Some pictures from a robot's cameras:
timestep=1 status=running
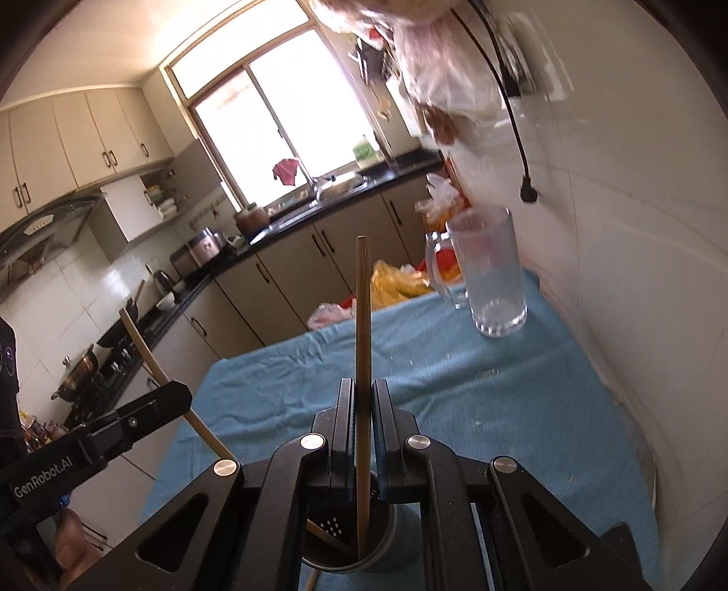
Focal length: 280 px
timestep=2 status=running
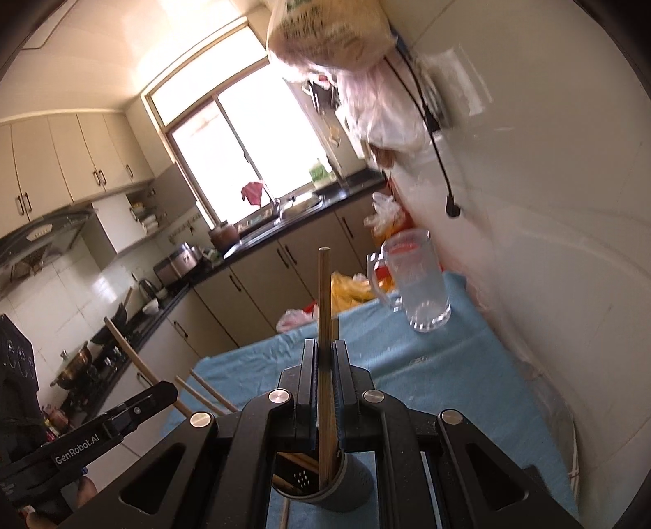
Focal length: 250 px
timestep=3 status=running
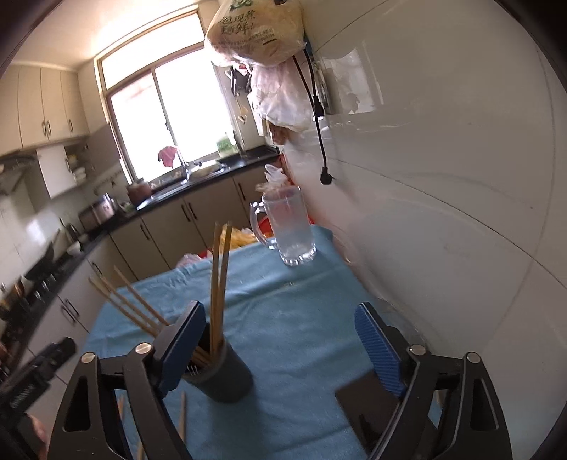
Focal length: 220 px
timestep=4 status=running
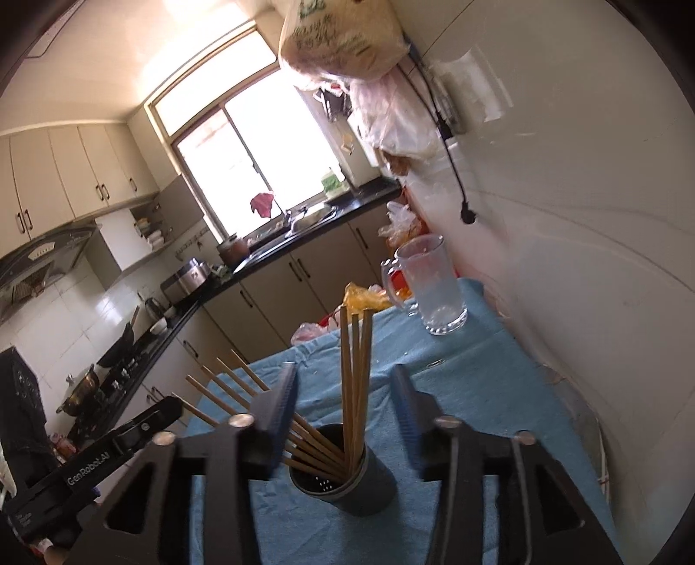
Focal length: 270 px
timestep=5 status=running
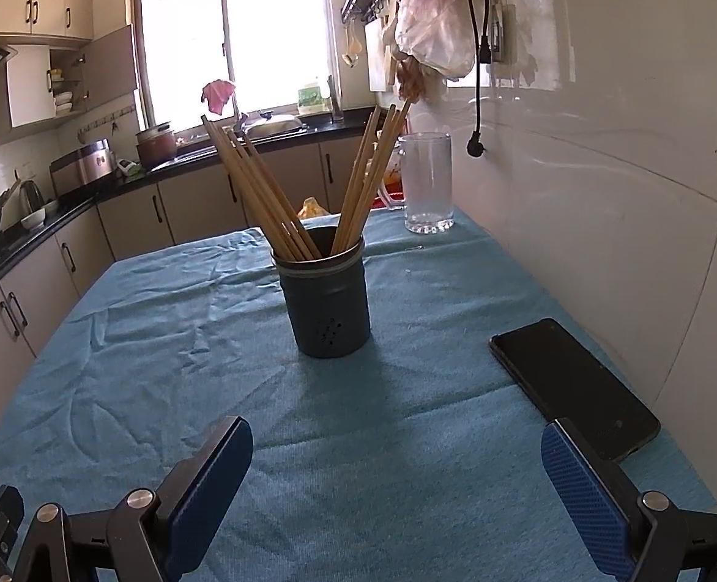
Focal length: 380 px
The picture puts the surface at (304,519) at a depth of 0.7 feet.
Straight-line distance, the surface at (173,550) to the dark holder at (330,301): 0.9 feet.
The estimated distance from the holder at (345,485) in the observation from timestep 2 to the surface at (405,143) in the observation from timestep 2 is 1.9 feet.
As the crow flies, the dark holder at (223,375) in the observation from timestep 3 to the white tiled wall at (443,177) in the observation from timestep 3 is 1.2 feet.
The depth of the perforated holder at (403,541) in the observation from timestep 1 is 0.5 feet.
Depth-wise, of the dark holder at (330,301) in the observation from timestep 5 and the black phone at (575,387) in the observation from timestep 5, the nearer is the black phone.
